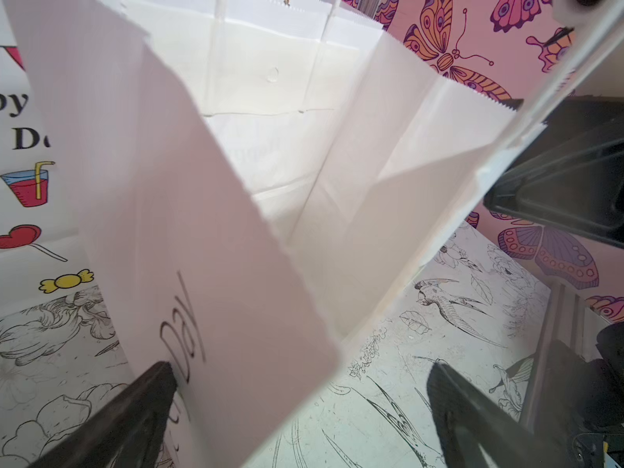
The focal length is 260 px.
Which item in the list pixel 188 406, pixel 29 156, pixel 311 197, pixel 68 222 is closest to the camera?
pixel 188 406

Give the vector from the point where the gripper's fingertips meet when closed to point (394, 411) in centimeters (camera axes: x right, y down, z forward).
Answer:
(9.2, 13.1, 19.5)

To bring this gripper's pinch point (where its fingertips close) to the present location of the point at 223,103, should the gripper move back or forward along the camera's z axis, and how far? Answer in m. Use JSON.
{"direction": "forward", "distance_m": 0.059}

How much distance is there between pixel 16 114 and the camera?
0.14 m

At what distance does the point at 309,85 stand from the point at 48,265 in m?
0.26

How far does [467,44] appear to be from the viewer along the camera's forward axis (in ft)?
1.88

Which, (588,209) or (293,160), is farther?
(293,160)

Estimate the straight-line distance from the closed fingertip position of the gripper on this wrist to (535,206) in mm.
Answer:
142

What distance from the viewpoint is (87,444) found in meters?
0.06

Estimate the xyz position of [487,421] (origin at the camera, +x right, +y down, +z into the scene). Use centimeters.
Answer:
(4.4, 4.4, 6.9)

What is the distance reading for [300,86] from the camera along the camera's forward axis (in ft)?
0.60

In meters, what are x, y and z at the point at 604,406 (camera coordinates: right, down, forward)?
(0.377, 0.209, 0.356)

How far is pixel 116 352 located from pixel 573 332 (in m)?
0.69

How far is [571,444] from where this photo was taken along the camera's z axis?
0.34 meters

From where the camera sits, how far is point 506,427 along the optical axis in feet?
0.22

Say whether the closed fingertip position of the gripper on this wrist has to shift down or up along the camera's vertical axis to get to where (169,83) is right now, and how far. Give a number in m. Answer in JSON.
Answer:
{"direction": "up", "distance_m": 0.079}

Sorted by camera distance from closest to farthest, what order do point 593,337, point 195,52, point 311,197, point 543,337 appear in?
point 195,52 → point 311,197 → point 543,337 → point 593,337

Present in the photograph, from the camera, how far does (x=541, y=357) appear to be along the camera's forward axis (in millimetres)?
420

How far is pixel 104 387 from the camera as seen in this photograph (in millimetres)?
221

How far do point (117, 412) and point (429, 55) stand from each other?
785 mm

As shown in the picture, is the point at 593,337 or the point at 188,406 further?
the point at 593,337

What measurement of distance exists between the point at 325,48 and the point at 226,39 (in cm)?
7.4

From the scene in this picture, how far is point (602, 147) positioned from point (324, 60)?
0.518 feet

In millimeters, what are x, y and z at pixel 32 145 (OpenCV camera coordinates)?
(-172, -51, 154)

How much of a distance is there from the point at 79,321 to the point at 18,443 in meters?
0.09

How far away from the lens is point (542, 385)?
1.254 feet

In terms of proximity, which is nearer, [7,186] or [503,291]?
[7,186]
